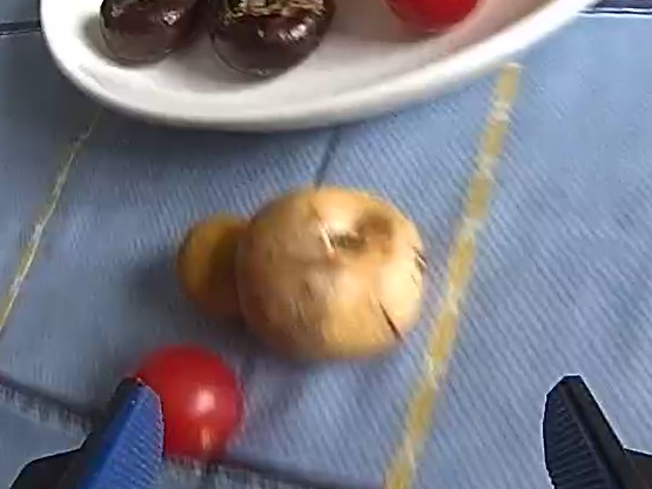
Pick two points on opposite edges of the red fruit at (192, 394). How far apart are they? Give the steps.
Real size ~ 3.0 cm
Edge pixels: (174, 346), (215, 456)
Size in the image = sqrt((215 - 174)**2 + (456 - 346)**2) = 117 px
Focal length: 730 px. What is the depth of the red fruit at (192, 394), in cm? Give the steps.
Depth = focal length * real size / size in the image = 730 * 3.0 / 117 = 18.7 cm
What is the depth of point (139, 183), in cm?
24.6
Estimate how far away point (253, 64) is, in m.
0.228
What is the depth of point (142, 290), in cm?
22.2
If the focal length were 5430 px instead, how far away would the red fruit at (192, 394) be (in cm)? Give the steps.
Depth = focal length * real size / size in the image = 5430 * 3.0 / 117 = 139.2 cm
